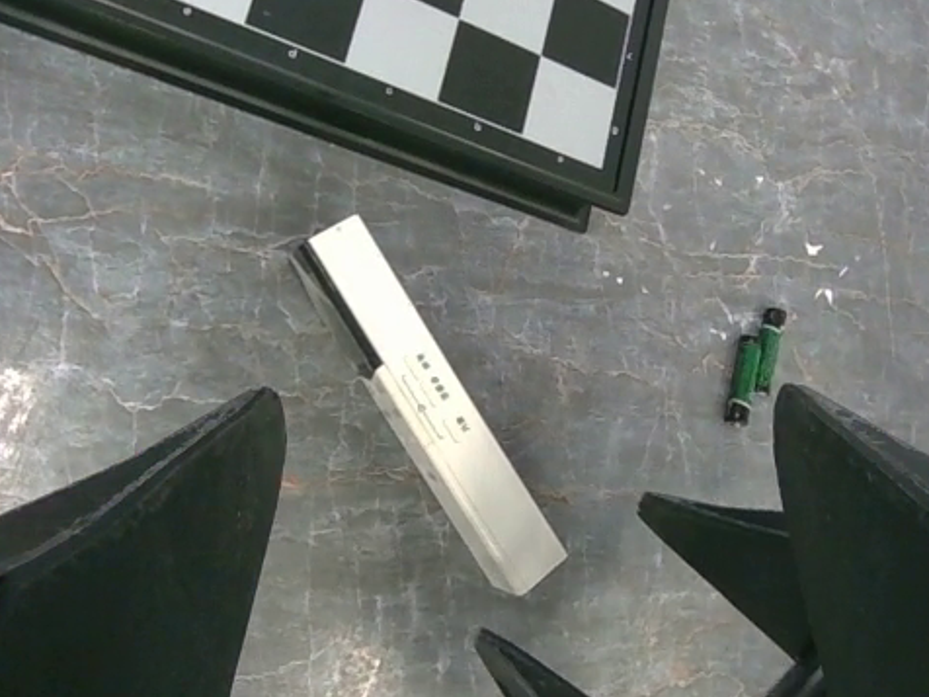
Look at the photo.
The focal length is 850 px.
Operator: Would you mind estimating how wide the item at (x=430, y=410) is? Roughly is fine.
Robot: 30mm
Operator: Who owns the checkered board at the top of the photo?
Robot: The photo can't show who owns the board.
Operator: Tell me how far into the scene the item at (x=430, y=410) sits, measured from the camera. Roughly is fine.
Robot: 303mm
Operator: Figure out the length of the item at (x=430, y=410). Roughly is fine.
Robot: 150mm
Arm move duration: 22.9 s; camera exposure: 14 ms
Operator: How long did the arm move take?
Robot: 22.9 s
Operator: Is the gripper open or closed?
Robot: Open
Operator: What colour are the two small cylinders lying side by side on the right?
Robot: Green with black ends
